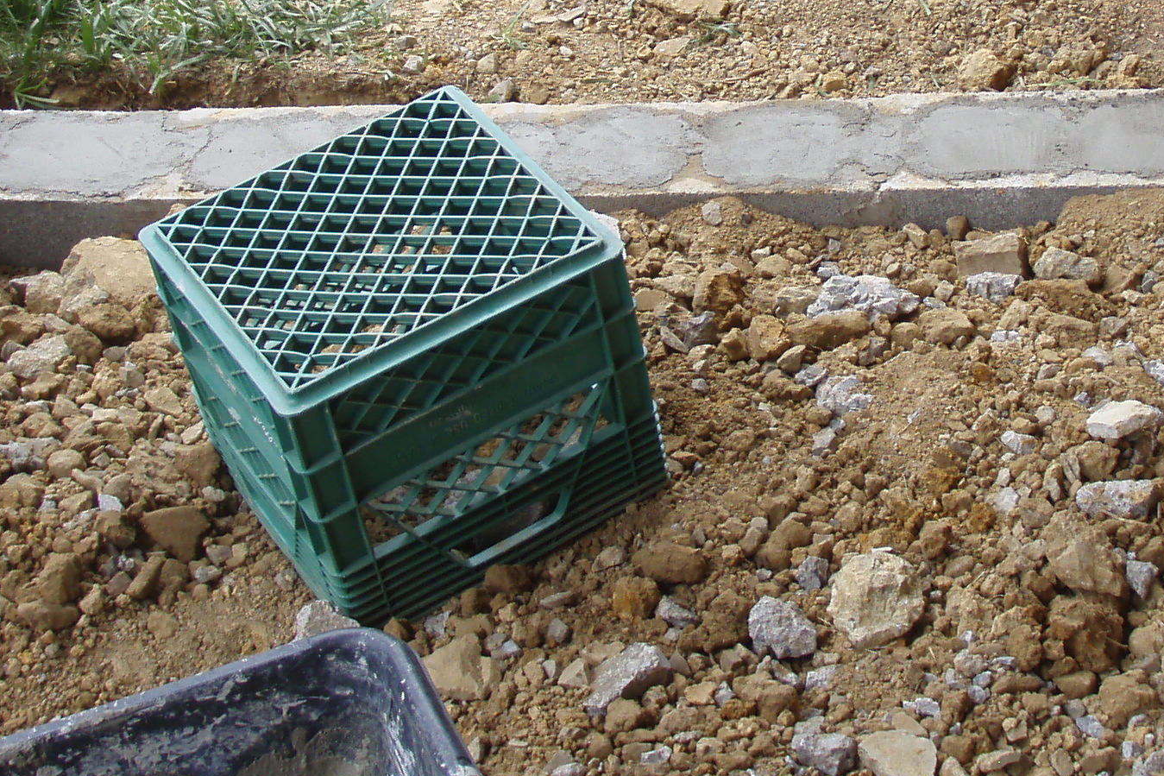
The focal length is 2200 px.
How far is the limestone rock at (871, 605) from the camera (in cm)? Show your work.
Edge pixels: (875, 548), (875, 647)
True size ≈ 11.8 cm
Apparent size = 647 - 548 = 99 px
Distance from the camera = focal length · true size / apparent size = 2200 · 11.8 / 99 = 262.2 cm
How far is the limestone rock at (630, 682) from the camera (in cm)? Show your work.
Edge pixels: (584, 705), (669, 662)
True size ≈ 11.3 cm
Apparent size = √((669 - 584)² + (705 - 662)²) = 95 px
Distance from the camera = focal length · true size / apparent size = 2200 · 11.3 / 95 = 261.7 cm
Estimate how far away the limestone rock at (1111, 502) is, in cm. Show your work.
Edge pixels: (1074, 499), (1158, 499)
True size ≈ 10.3 cm
Apparent size = 1158 - 1074 = 84 px
Distance from the camera = focal length · true size / apparent size = 2200 · 10.3 / 84 = 269.8 cm
